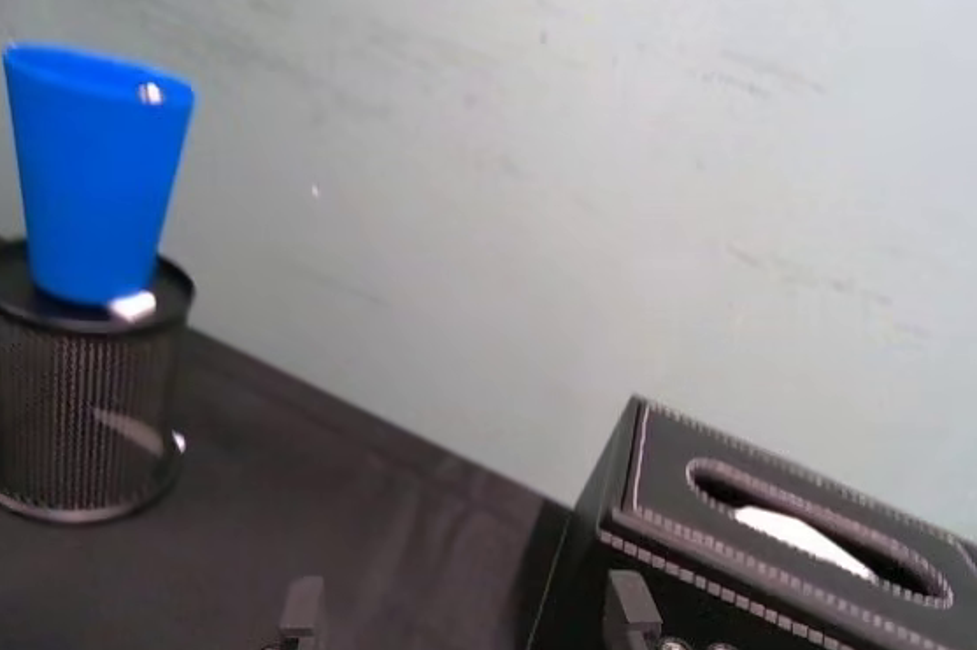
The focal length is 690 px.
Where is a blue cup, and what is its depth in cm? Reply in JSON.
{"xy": [95, 172], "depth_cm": 23.2}
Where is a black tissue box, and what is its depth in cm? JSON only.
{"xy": [769, 600], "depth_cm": 24.3}
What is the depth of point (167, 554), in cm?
29.6
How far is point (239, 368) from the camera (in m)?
0.45
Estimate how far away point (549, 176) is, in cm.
65.3
